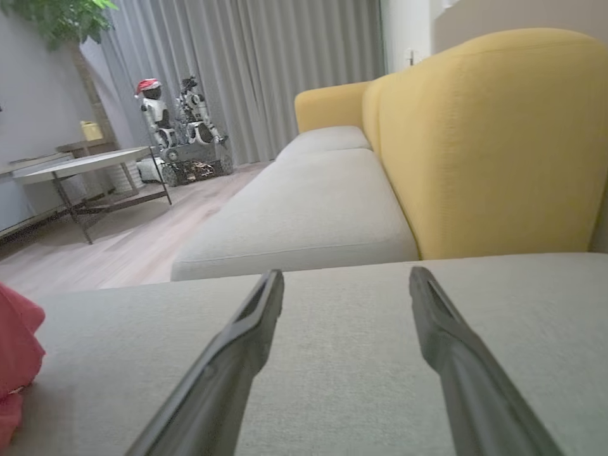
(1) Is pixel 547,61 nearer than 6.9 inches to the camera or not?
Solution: no
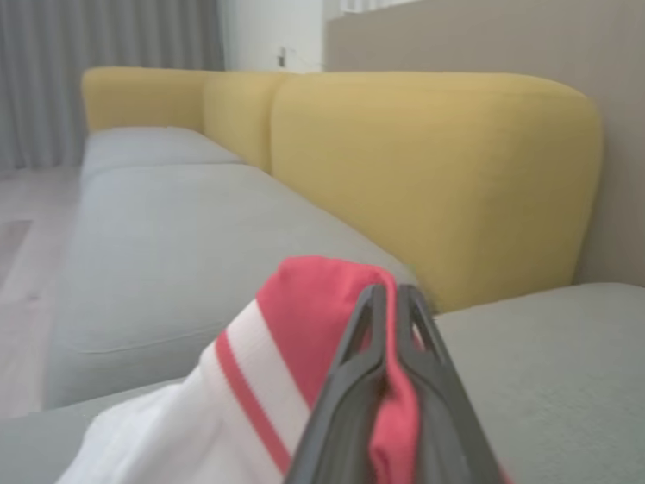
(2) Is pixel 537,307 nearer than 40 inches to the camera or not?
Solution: yes
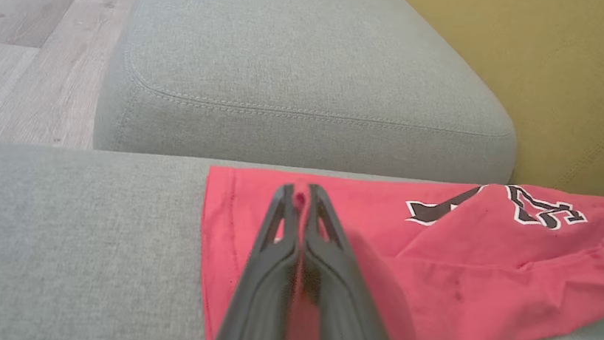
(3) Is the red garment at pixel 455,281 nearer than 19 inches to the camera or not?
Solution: yes
